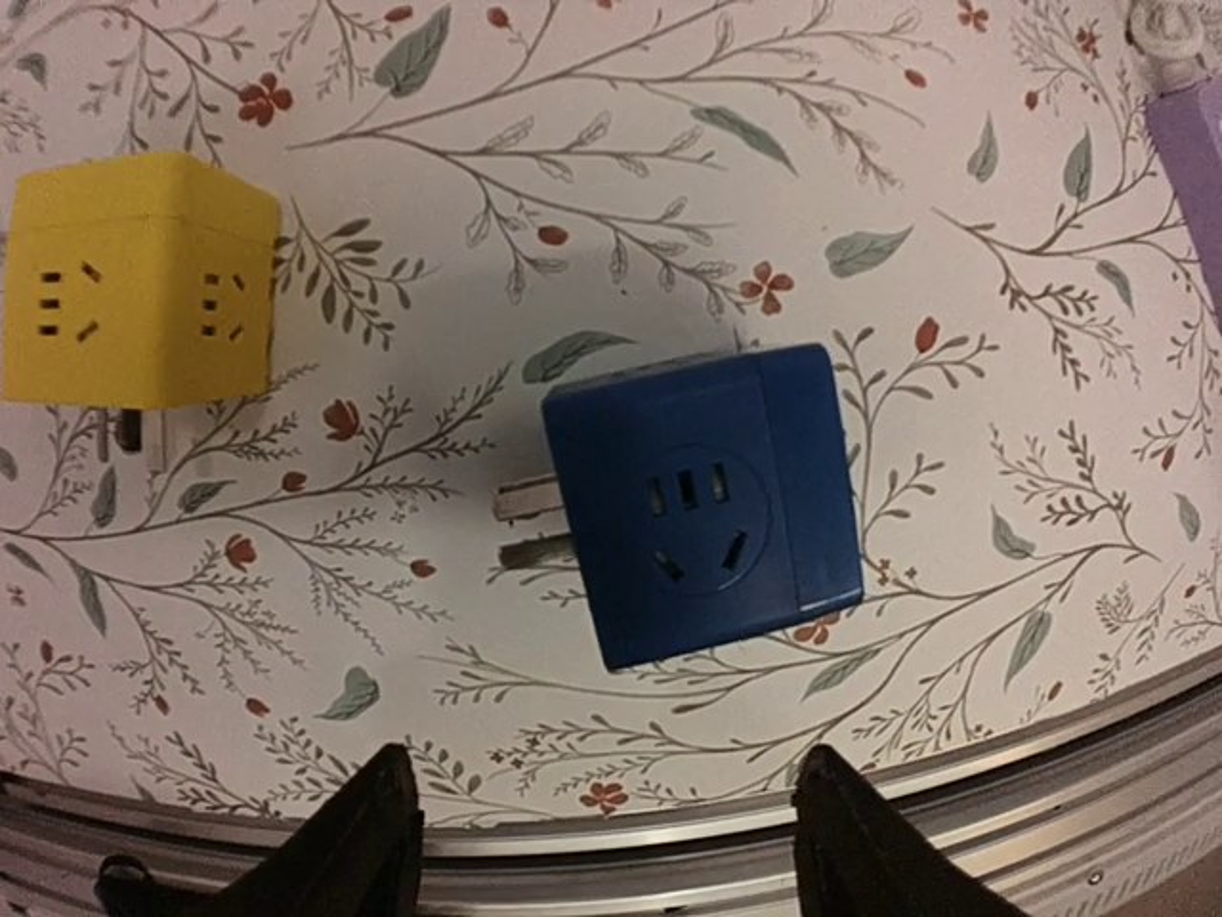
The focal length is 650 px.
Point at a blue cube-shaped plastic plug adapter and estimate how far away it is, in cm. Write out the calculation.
Position in the image: (699, 507)
Edge pixels: (679, 365), (745, 639)
Apparent size = sqrt((745 - 679)^2 + (639 - 365)^2) = 282 px
True size: about 5.9 cm
Depth = focal length * true size / apparent size = 650 * 5.9 / 282 = 13.6 cm
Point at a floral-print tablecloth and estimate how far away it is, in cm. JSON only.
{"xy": [993, 268], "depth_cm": 18.0}
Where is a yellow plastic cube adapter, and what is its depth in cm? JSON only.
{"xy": [134, 287], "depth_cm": 11.4}
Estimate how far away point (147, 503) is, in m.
0.180
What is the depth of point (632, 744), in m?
0.198
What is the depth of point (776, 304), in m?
0.180
